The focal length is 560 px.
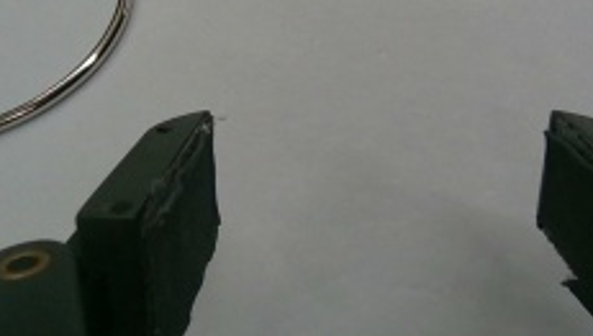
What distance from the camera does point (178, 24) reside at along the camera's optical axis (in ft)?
0.51

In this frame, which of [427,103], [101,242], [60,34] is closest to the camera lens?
[101,242]

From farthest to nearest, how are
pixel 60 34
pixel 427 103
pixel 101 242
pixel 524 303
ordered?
1. pixel 60 34
2. pixel 427 103
3. pixel 524 303
4. pixel 101 242

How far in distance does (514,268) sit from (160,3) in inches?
4.64

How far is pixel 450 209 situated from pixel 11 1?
13.9 cm

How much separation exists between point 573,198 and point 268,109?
7.9 cm

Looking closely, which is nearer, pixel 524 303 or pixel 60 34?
pixel 524 303

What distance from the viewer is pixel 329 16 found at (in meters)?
0.15

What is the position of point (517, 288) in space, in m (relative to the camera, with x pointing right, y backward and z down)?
(0.046, -0.115, 0.025)

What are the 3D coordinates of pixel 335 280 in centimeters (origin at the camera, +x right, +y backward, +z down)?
(0.8, -12.1, 2.4)

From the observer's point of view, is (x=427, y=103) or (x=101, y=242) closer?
(x=101, y=242)

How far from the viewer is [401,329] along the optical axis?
0.12 meters

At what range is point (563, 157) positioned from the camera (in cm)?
8.4

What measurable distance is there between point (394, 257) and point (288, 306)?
0.080 ft

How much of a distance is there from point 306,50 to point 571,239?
0.283ft

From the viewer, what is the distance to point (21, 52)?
157 mm

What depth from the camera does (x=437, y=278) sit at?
11.8cm

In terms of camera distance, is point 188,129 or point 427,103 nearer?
point 188,129

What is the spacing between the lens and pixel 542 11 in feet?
0.48

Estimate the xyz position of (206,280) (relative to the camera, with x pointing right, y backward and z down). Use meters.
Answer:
(-0.019, -0.124, 0.024)

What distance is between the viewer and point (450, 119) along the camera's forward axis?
13.4 cm

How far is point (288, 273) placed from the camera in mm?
122

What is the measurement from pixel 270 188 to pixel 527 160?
6.0 centimetres
